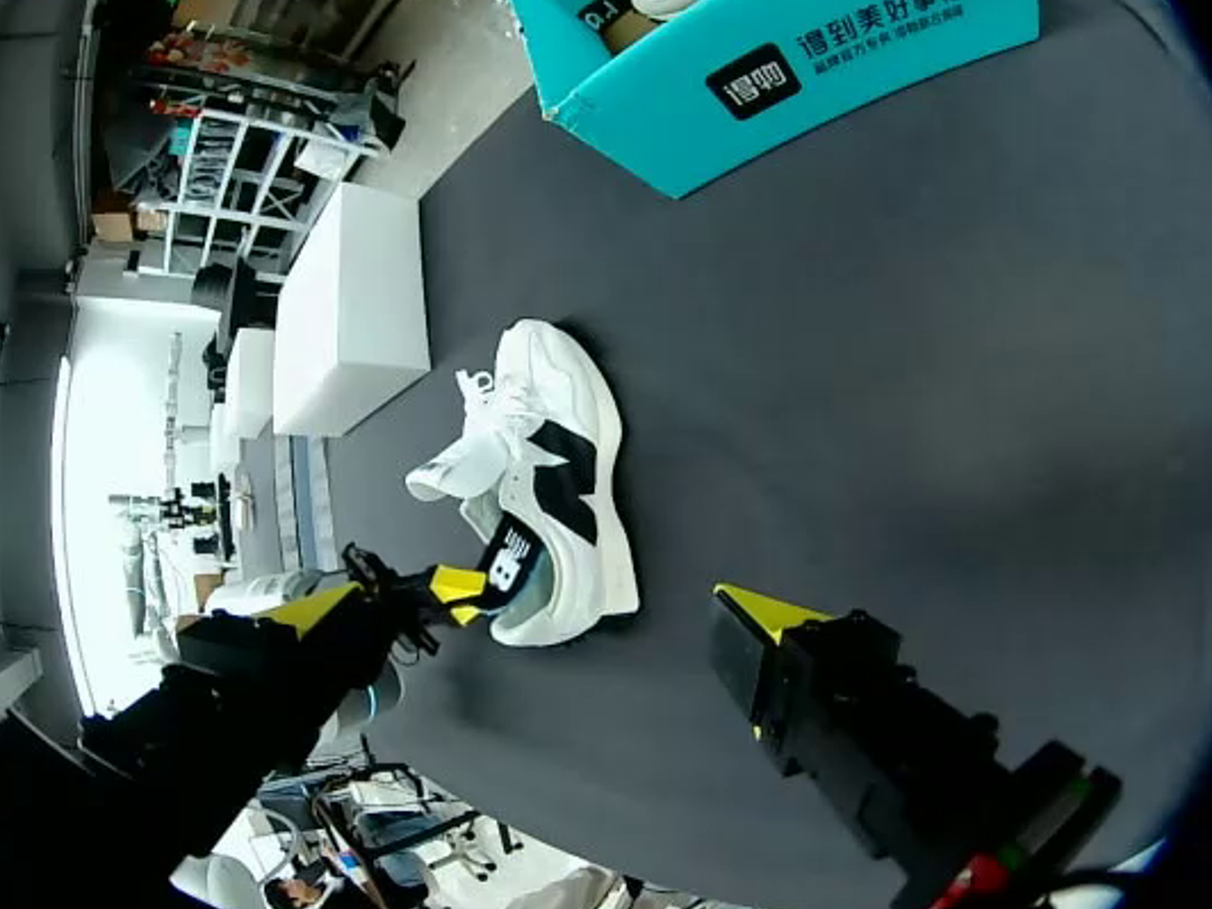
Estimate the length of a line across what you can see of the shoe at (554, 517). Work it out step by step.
Physical size ≈ 24.0 cm
Opposite edges: (474, 377), (610, 614)
Size in pixels = sqrt((610 - 474)^2 + (614 - 377)^2) = 273 px
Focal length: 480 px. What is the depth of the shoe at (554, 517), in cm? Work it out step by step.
Depth = focal length * physical size / size in pixels = 480 * 24.0 / 273 = 42.2 cm
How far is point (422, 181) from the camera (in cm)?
243.0
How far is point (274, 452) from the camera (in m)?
1.425
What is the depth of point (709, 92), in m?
0.248
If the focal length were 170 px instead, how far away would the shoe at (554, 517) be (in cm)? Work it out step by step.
Depth = focal length * physical size / size in pixels = 170 * 24.0 / 273 = 14.9 cm
